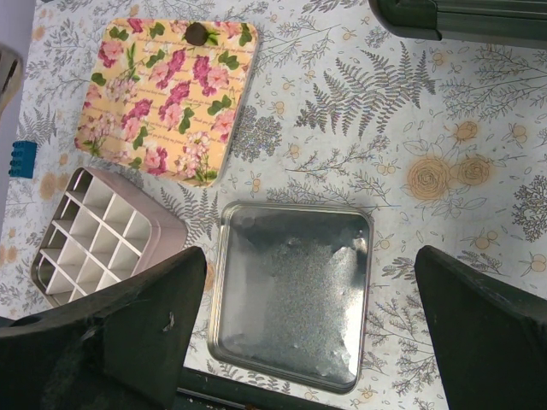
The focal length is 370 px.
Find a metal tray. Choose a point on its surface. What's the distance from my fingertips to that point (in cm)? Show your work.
Where the fingertips would meet: at (310, 254), depth ≈ 14.9 cm
Metal tray: at (291, 275), depth ≈ 40.8 cm
Forward = object depth − fingertip depth = 40.8 − 14.9 = 25.9 cm
Right of the fingertips ≈ -2.2 cm
Down from the fingertips ≈ 5.5 cm
Distance = √(forward² + right² + down²) = √(25.9² + (-2.2)² + 5.5²) = 26.6 cm
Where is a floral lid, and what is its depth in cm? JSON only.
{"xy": [166, 89], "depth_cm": 51.5}
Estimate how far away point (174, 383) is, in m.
0.117
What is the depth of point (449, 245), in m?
0.346
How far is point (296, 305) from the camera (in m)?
0.402
